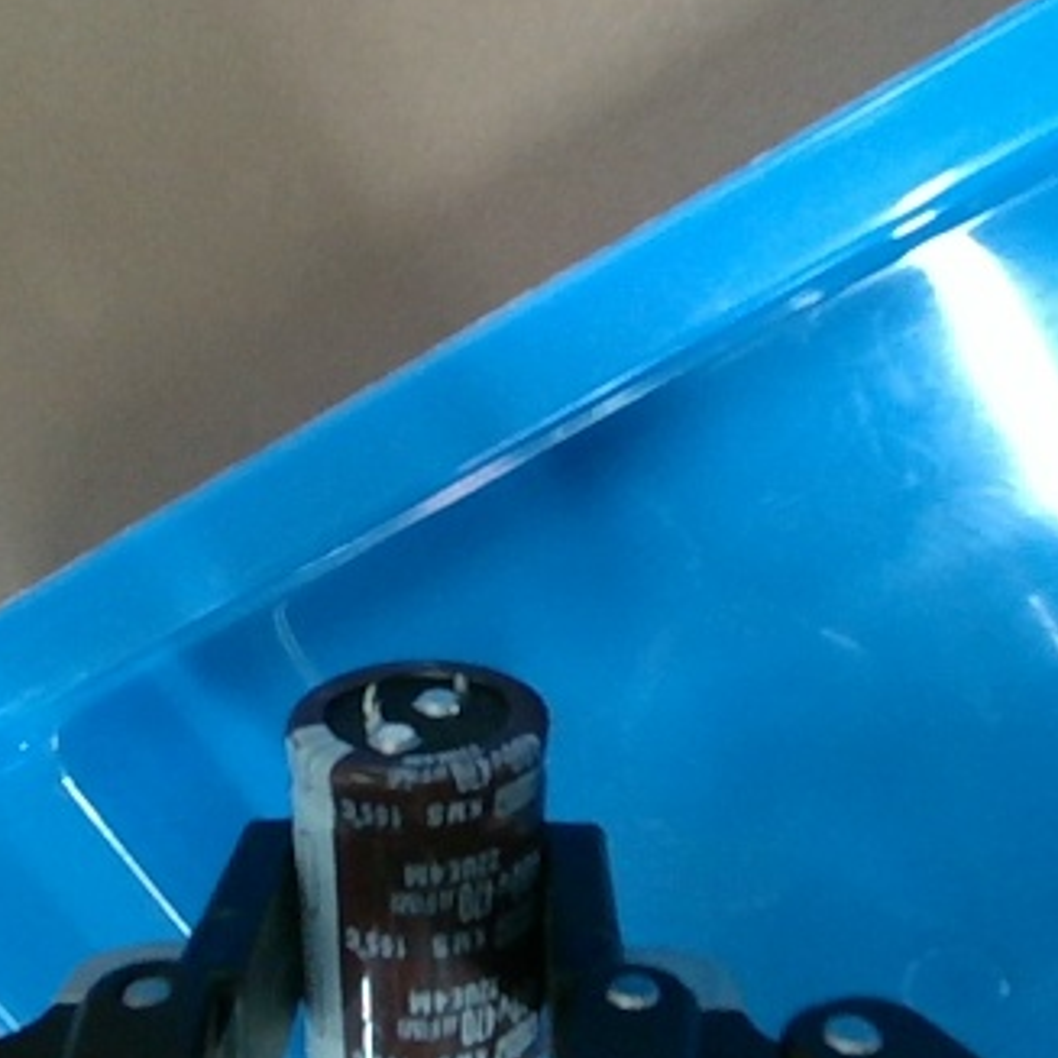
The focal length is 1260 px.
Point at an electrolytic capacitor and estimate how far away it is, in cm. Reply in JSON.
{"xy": [418, 758], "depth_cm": 12.9}
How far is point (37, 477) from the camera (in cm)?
18.7
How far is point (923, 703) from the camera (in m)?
0.183
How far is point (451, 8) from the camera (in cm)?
16.0
